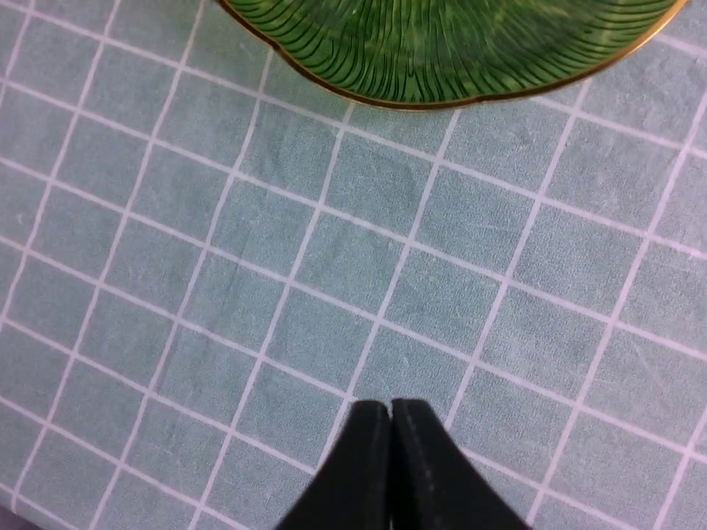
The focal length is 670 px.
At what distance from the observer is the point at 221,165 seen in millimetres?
336

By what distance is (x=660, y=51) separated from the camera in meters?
0.287

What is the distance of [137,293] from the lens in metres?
0.347

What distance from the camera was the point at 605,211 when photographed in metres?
0.292

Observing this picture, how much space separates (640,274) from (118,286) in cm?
25.3

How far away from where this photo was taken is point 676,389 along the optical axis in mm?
282

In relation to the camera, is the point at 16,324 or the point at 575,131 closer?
the point at 575,131

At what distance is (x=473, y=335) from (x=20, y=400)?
0.244 meters

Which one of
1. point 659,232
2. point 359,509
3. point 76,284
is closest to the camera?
point 359,509

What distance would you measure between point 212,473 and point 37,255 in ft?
0.490

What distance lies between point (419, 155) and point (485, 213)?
4.1cm

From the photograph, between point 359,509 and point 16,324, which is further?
point 16,324

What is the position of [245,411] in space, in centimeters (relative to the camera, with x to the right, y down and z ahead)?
(-5.3, 7.2, 33.1)

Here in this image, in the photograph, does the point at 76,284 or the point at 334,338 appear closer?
the point at 334,338

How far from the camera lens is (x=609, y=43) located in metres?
0.273

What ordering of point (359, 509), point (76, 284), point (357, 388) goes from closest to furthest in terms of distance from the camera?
point (359, 509), point (357, 388), point (76, 284)

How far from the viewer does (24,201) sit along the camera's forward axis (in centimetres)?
36.4

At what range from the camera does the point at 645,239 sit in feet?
0.942

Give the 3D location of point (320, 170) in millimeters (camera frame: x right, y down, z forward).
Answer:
(-16, -46, 323)

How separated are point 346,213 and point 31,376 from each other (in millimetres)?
193

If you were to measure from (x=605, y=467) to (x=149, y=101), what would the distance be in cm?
28.0

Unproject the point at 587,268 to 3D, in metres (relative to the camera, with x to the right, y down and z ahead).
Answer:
(0.103, 0.001, 0.293)

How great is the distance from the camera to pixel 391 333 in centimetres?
31.3
